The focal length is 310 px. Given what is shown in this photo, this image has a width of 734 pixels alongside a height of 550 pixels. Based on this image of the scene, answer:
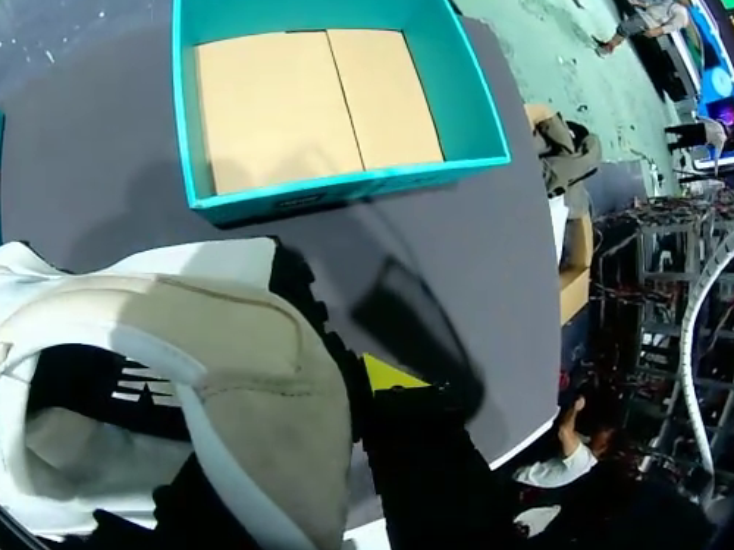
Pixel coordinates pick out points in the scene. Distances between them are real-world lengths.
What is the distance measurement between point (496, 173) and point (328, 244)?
0.339m

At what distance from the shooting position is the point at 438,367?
1.615ft

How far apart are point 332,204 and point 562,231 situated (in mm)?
1152

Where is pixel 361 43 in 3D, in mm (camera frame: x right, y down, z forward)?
(1, -374, 404)

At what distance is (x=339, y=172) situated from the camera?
40.7 centimetres

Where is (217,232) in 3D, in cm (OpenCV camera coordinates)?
(-19.0, -5.3, 36.4)

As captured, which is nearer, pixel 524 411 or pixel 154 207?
pixel 154 207

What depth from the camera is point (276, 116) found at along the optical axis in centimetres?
37.2

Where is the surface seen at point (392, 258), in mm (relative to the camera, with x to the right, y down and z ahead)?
(37, -23, 449)

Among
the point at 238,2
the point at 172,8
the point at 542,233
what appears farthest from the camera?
the point at 542,233

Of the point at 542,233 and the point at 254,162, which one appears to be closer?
the point at 254,162

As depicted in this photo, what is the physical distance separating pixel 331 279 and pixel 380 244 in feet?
0.286

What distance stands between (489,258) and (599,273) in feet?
6.959

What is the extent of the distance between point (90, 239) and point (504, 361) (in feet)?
2.369

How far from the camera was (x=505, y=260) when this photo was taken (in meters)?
0.530

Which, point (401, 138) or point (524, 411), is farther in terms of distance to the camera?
point (524, 411)

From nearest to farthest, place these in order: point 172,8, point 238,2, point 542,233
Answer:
point 238,2
point 172,8
point 542,233

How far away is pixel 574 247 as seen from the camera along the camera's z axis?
1.270 metres

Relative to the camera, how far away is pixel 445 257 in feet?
1.576

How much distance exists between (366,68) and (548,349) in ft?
2.205

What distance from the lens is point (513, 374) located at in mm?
565

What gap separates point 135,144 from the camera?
310 millimetres

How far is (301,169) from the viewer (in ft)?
1.278
